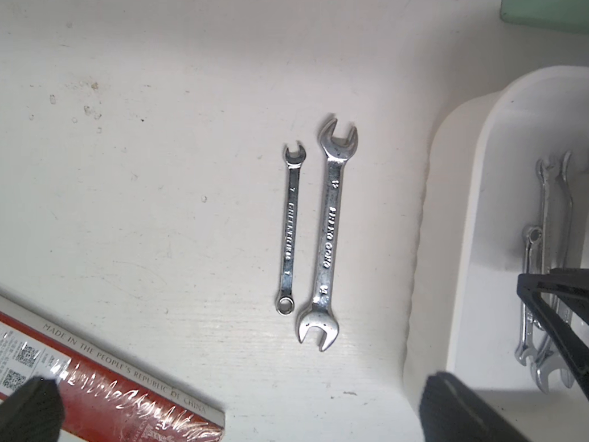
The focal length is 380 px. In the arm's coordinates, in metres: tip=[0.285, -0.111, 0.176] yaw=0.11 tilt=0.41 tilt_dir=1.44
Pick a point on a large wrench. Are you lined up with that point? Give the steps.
Large wrench: at (316, 316)
Going straight down, the gripper lands at: (220, 235)
Offset right in the picture ≈ 0.067 m
Offset up in the picture ≈ -0.056 m
Picture right, in the arm's axes = (cos(yaw), sin(yaw)) = (cos(0.11), sin(0.11)) = (0.994, 0.110)
Picture up, in the arm's axes = (-sin(yaw), cos(yaw)) = (-0.110, 0.994)
Move = offset right × picture right + offset up × picture up = 0.067 × (0.994, 0.110) + (-0.056) × (-0.110, 0.994) = (0.073, -0.048) m
Goal = tip + move = (0.285, -0.111) + (0.073, -0.048) = (0.358, -0.159) m
Distance to move = √(0.073² + (-0.048)²) = 0.087 m
Lined up (within 0.02 m)? 0.087 ≥ 0.02, so no
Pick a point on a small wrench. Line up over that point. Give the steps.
Small wrench: at (293, 159)
Going straight down, the gripper lands at: (220, 235)
Offset right in the picture ≈ 0.051 m
Offset up in the picture ≈ 0.048 m
Picture right, in the arm's axes = (cos(yaw), sin(yaw)) = (cos(0.11), sin(0.11)) = (0.994, 0.110)
Picture up, in the arm's axes = (-sin(yaw), cos(yaw)) = (-0.110, 0.994)
Move = offset right × picture right + offset up × picture up = 0.051 × (0.994, 0.110) + 0.048 × (-0.110, 0.994) = (0.045, 0.053) m
Goal = tip + move = (0.285, -0.111) + (0.045, 0.053) = (0.330, -0.058) m
Distance to move = √(0.045² + 0.053²) = 0.070 m
Lined up before moving (within 0.02 m)? 0.070 ≥ 0.02, so no
